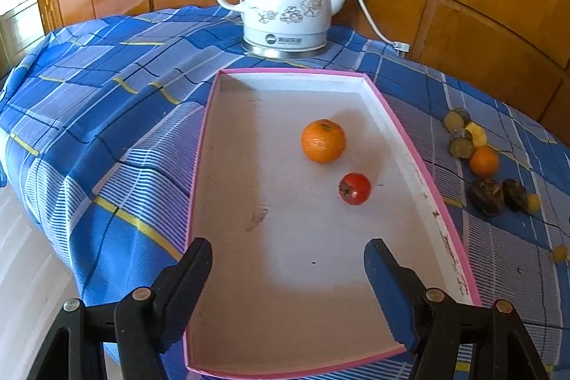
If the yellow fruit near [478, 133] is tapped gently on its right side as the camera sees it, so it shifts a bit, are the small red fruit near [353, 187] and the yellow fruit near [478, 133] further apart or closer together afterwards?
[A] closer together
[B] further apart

A

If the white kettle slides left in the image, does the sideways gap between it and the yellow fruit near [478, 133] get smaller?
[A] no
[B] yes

A

